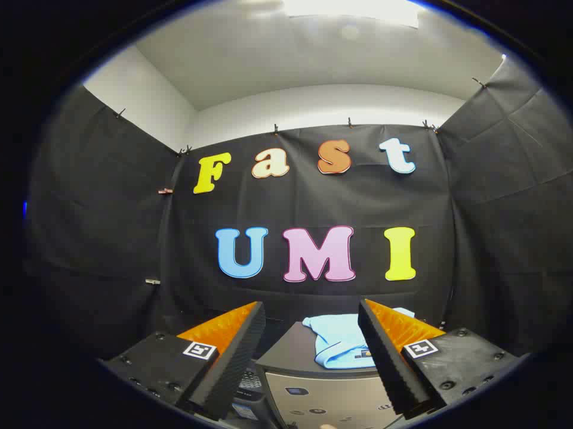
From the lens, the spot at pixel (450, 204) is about 82.6 centimeters away.
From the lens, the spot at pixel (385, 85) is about 170.2 centimeters away.
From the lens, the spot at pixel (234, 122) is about 189.2 centimeters away.
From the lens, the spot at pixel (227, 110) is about 204.9 centimeters away.
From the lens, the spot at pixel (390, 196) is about 94.2 centimeters away.
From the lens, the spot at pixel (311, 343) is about 37.0 centimeters away.
